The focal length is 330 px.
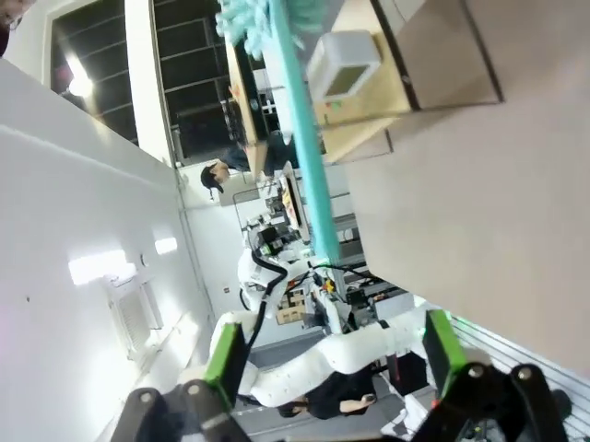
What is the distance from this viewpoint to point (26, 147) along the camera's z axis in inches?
66.38

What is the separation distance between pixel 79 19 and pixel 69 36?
37.3 cm

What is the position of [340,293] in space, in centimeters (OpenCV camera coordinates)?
(32.9, 48.2, 239.5)

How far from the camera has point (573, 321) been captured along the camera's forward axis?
1.045ft

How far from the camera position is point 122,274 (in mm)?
2888

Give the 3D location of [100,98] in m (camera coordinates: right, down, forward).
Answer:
(-3.551, -2.356, 4.972)

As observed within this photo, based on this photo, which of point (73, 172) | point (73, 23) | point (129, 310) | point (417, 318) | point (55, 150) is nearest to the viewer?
point (417, 318)

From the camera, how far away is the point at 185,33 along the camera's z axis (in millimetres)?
5213

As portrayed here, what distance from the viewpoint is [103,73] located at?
4902 millimetres

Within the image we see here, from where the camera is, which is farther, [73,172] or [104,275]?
[104,275]

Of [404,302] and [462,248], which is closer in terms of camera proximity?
[462,248]

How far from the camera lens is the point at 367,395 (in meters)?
2.721

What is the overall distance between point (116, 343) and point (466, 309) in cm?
271.8

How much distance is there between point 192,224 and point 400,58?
5.763 meters

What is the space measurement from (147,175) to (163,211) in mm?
666

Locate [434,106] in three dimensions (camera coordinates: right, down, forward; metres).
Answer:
(0.253, -0.222, 0.542)

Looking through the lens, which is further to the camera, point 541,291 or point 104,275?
point 104,275

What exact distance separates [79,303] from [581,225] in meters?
2.668

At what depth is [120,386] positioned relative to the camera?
2205mm

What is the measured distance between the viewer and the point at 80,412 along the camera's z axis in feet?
5.180

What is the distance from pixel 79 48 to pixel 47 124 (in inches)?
169.14

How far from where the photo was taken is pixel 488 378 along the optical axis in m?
0.085

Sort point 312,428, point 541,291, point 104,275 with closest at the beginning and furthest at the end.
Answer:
point 541,291, point 104,275, point 312,428
